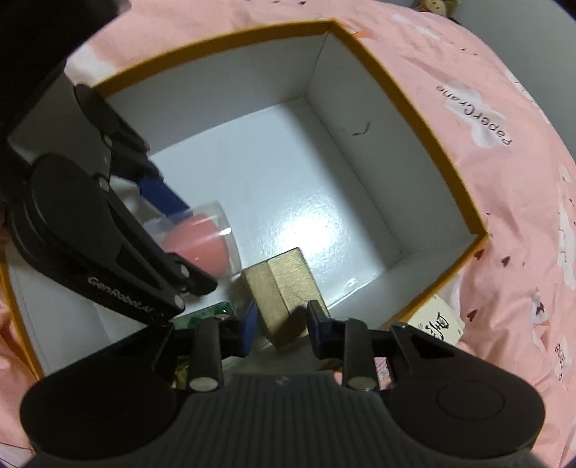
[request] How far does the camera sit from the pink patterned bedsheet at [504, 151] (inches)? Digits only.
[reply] 12.0
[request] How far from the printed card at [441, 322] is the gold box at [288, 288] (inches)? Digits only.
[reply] 6.6
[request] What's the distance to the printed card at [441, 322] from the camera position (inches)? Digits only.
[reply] 8.8
